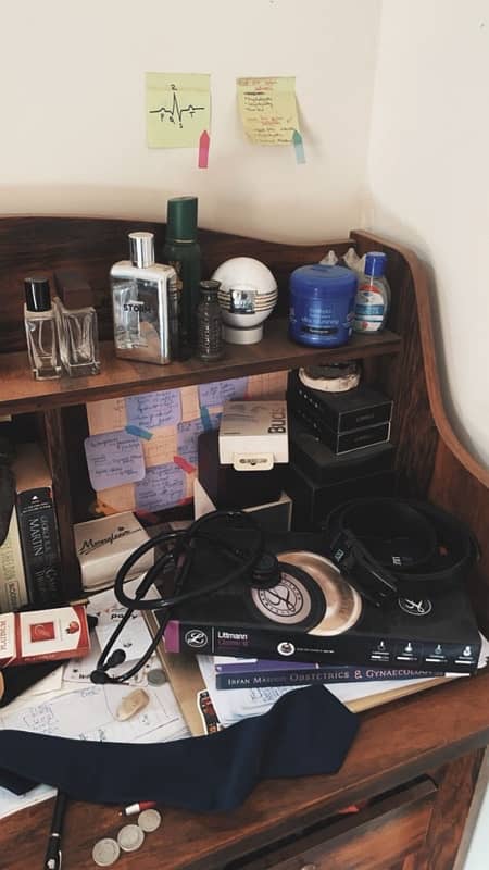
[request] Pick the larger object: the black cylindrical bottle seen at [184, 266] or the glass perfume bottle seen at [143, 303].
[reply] black cylindrical bottle
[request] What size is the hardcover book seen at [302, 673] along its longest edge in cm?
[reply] 22.7
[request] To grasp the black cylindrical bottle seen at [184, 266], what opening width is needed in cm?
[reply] 3.7
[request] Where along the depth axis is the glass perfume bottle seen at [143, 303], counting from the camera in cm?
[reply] 103.1
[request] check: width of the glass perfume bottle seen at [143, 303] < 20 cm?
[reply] Yes.
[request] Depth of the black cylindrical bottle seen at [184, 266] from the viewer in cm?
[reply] 107.1
